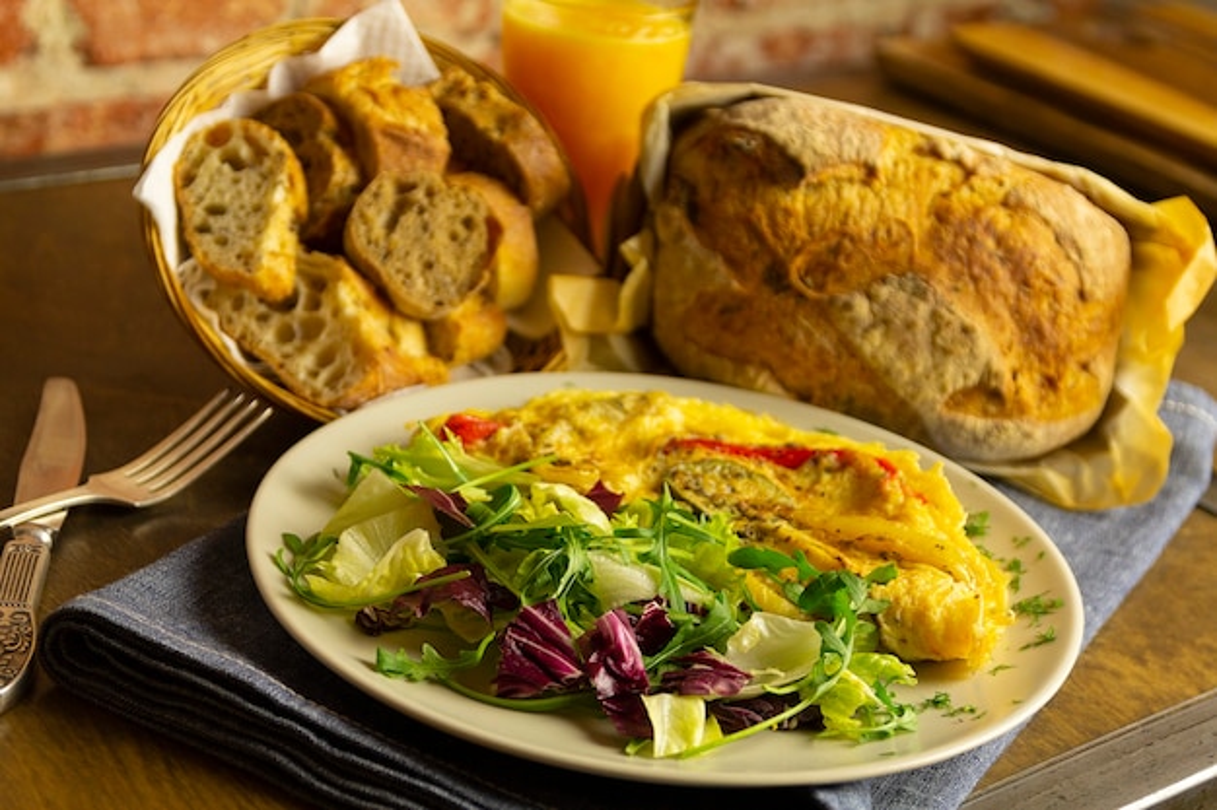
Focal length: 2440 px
Depth estimate for the omelette at (778, 502), please. Report lengths in centimeters. Just the number.
Answer:
85.2
Depth estimate for the rustic bread loaf at (887, 276), please. Report lengths in centimeters. Just the number.
Answer:
94.3
Depth estimate for the wicker bread basket, please. Report lengths in centimeters. Just the number.
Answer:
97.2
Depth estimate for the spot at pixel (440, 589), please. Report lengths in centimeters. Just the number.
Answer:
77.4
Depth estimate for the white ceramic plate, please. Report lengths in centimeters. Just the number.
Answer:
74.1
Depth estimate for the sliced bread at (323, 333), please. Report lengths in centimeters. Just the number.
Answer:
93.7
How far is the omelette at (778, 502) from the spot at pixel (440, 589) (centimeters)? Just the number.
Answer:
14.0
